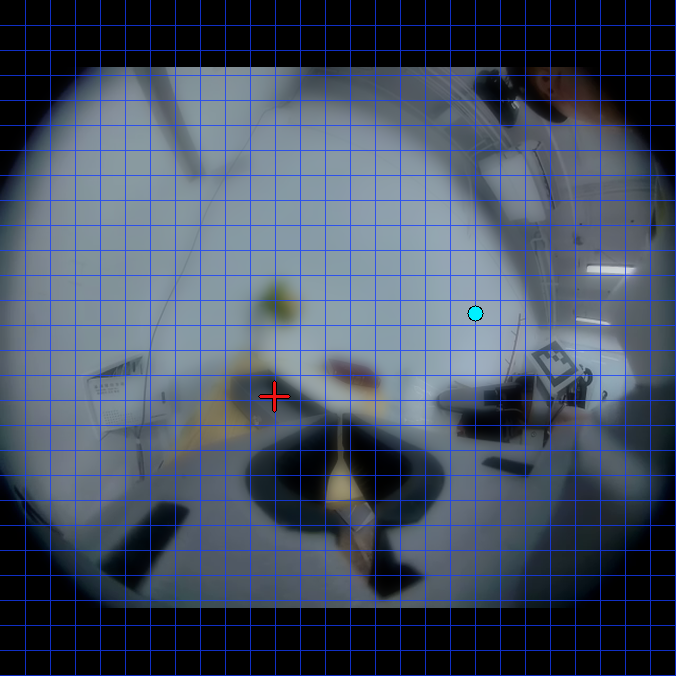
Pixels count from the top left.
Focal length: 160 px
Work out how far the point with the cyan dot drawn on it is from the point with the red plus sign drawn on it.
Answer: 1.711 m.
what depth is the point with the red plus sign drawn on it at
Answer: 0.389 m.
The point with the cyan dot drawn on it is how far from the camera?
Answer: 1.206 m.
